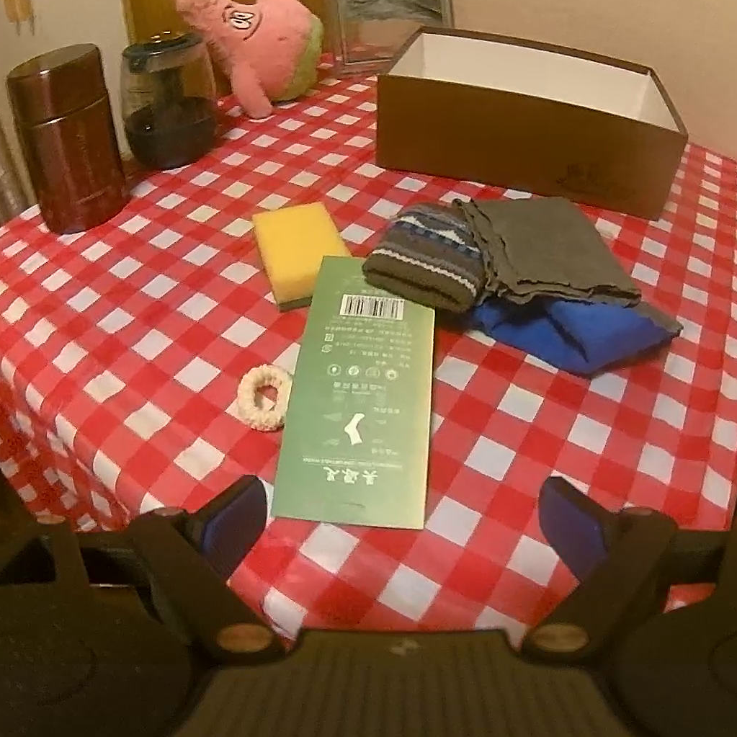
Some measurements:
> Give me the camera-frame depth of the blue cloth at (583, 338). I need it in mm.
about 380 millimetres
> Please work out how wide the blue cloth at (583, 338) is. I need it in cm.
about 5.5 centimetres
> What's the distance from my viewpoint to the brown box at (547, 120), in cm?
about 50.4 centimetres
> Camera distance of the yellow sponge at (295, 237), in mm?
about 455 millimetres
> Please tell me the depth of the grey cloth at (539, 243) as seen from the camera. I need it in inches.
about 17.5 inches
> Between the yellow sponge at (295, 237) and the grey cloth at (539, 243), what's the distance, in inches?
about 8.3 inches
